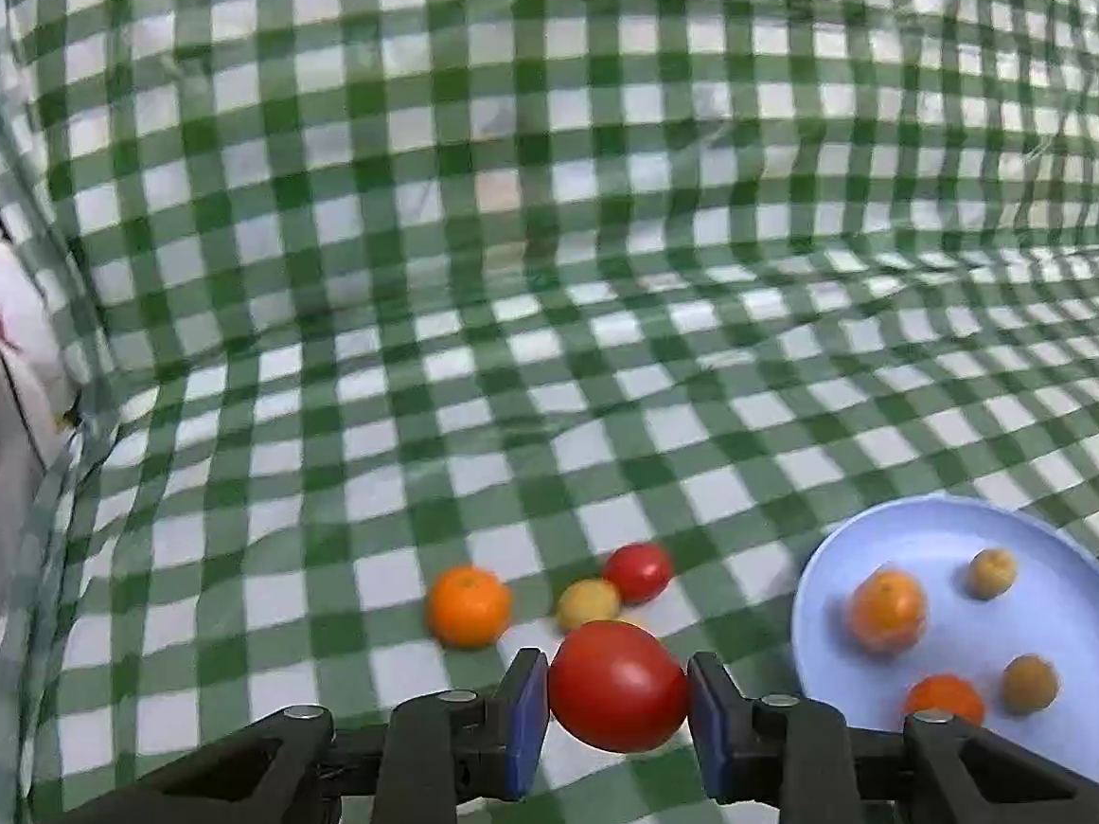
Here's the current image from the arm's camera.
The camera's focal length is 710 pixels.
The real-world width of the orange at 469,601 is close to 4 cm.
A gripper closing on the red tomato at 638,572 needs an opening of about 3 cm.
